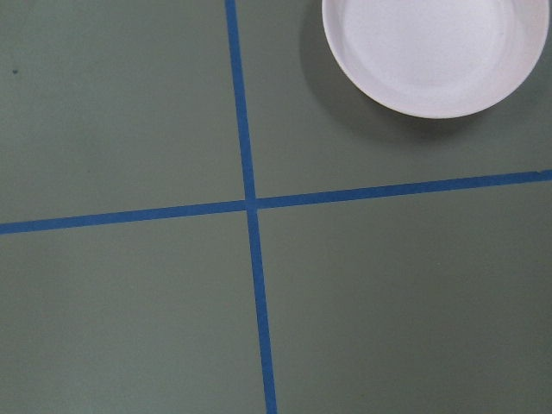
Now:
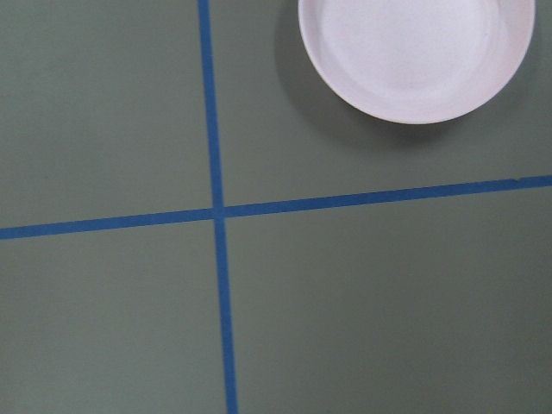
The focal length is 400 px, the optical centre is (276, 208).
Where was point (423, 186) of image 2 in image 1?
[446, 178]
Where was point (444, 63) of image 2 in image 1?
[464, 61]
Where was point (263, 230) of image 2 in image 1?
[293, 221]
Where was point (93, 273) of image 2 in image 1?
[133, 262]
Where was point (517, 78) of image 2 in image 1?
[534, 74]
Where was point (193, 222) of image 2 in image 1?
[227, 213]
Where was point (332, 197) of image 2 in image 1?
[358, 189]
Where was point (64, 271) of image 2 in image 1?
[106, 260]
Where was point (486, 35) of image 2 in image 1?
[504, 35]
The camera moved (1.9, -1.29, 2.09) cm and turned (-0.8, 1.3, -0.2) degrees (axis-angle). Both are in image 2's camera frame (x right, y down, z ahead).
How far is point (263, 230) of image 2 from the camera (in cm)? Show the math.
Same point in image 1: (293, 221)
Lens distortion: small
Without the rotation = (293, 221) rotated by (0.8, -1.3, 0.2) degrees = (284, 215)
Disparity in x = 284 - 263 = 21 px
Pixels from centre = 284 - 276 = 8 px
Depth = (focal length · move right - pixels from centre · move ahead) / disparity = (400 · 1.9 - 8 · 2.09) / 21 = (760 - 16.72) / 21 = 743.28 / 21 = 35.4 cm
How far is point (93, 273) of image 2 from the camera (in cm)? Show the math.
Same point in image 1: (133, 262)
Lens distortion: small
Without the rotation = (133, 262) rotated by (0.8, -1.3, 0.2) degrees = (123, 256)
Disparity in x = 123 - 93 = 30 px
Pixels from centre = 123 - 276 = -153 px
Depth = (focal length · move right - pixels from centre · move ahead) / disparity = (400 · 1.9 - (-153) · 2.09) / 30 = (760 - (-319.77)) / 30 = 1079.77 / 30 = 36.0 cm
